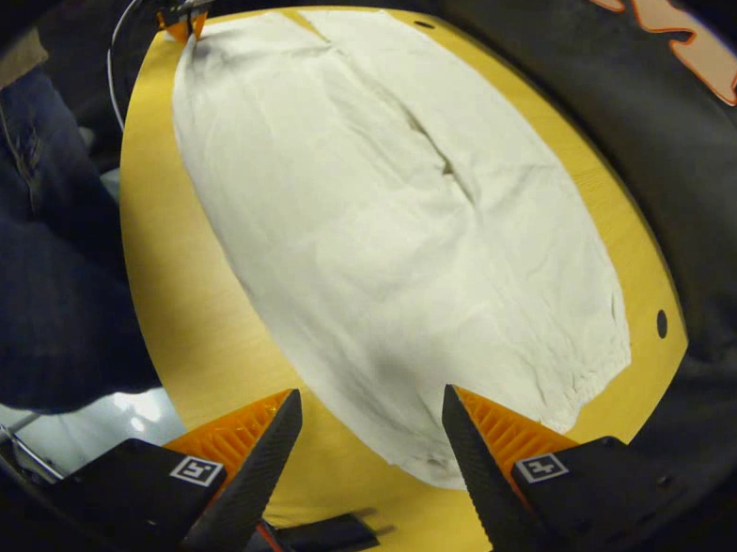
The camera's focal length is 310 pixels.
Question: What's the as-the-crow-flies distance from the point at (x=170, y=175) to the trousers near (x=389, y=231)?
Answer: 20.2 cm

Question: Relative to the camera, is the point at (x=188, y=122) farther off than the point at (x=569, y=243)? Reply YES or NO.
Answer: NO

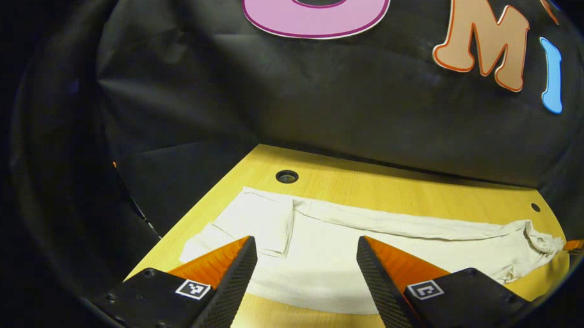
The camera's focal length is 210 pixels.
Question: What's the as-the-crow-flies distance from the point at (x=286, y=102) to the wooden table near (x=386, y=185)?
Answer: 27.9 cm

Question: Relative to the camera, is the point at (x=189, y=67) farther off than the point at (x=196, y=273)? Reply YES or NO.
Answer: YES

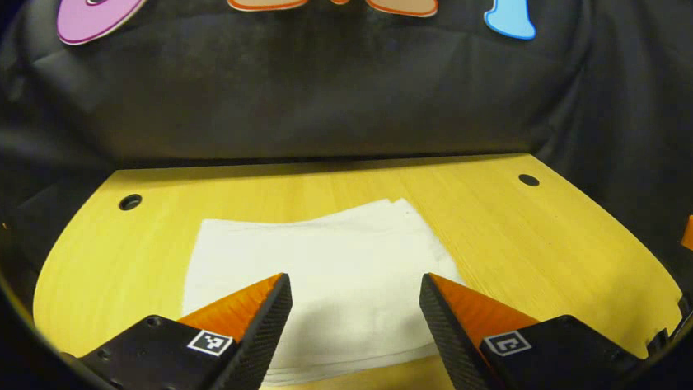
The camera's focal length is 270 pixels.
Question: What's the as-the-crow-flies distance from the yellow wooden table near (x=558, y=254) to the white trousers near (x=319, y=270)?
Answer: 33.4 cm

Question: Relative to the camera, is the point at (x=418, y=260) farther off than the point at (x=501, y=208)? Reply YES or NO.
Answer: NO

